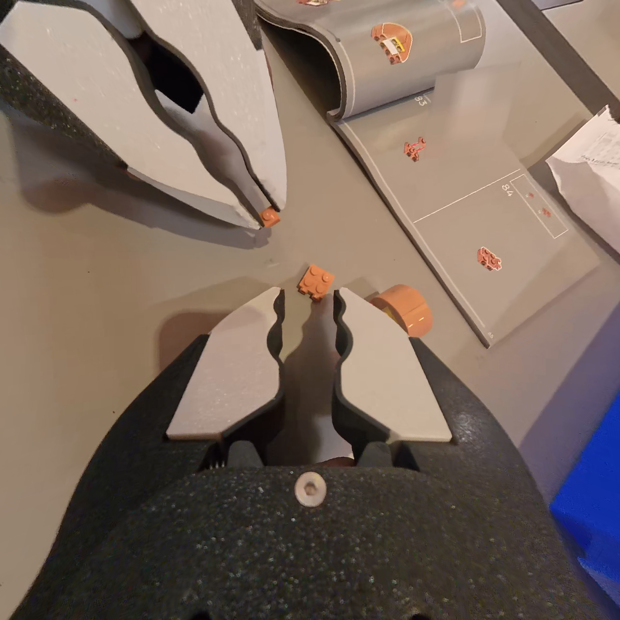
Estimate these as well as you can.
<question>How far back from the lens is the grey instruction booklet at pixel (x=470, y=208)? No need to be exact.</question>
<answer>0.19 metres, roughly.</answer>
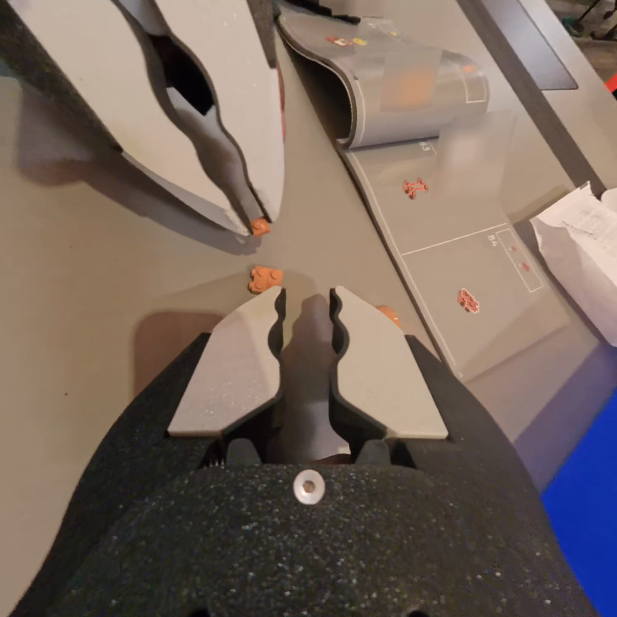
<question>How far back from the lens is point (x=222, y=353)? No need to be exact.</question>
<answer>0.09 metres, roughly.</answer>
